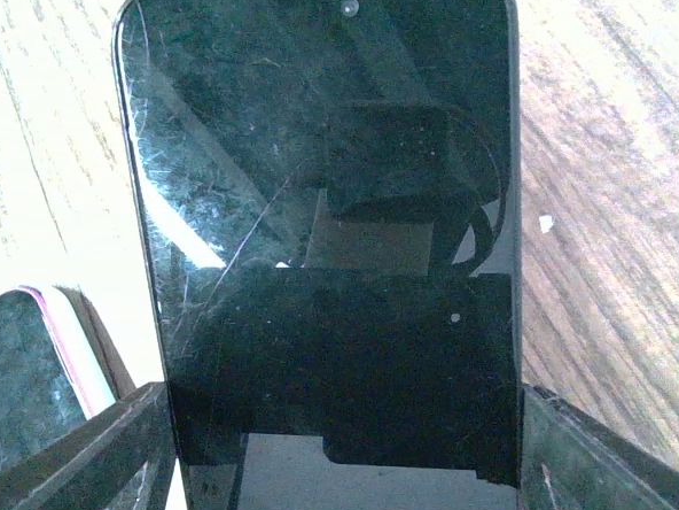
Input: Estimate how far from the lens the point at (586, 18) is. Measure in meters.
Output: Around 0.172 m.
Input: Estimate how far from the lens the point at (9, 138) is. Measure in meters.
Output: Around 0.181 m.
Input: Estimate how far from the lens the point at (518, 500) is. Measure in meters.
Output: Around 0.088 m.
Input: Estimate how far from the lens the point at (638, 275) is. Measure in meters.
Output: Around 0.147 m.
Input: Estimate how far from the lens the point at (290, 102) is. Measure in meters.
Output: Around 0.077 m.
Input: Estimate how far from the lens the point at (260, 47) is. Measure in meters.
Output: Around 0.076 m.
